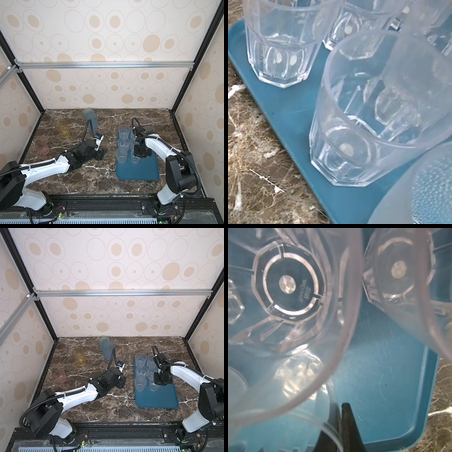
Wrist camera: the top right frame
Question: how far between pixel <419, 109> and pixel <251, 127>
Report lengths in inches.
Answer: That's roughly 5.3 in.

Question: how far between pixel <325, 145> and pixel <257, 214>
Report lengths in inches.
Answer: That's roughly 3.0 in.

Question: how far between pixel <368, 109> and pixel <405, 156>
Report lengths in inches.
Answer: That's roughly 3.4 in.

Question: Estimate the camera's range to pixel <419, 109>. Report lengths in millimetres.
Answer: Its depth is about 236 mm.

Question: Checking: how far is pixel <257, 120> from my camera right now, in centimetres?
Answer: 26.2 cm from the camera.

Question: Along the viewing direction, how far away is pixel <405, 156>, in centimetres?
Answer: About 19.1 cm.

